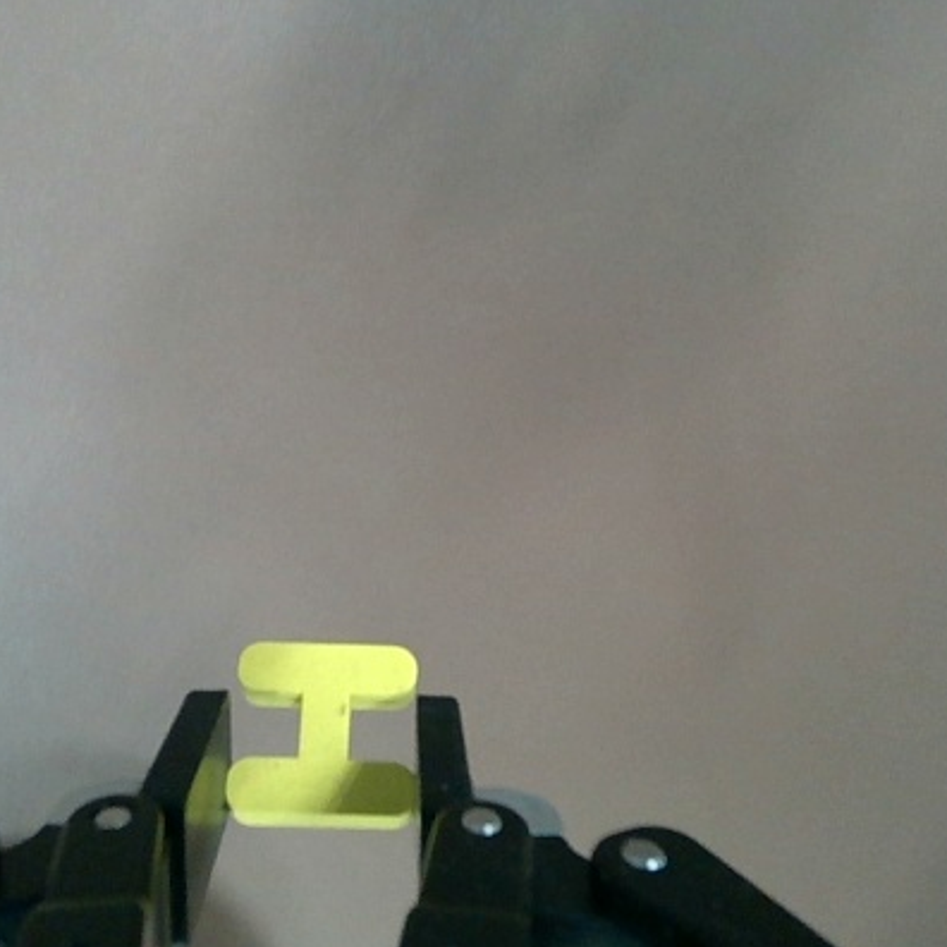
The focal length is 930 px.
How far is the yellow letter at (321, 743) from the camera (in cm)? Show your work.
Actual size ≈ 2.9 cm
Opposite edges: (321, 644), (321, 828)
Apparent size = 828 - 644 = 184 px
Distance = focal length × actual size / apparent size = 930 × 2.9 / 184 = 14.7 cm
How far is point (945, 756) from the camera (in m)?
0.424
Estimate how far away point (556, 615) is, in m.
0.361
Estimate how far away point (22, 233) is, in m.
0.286
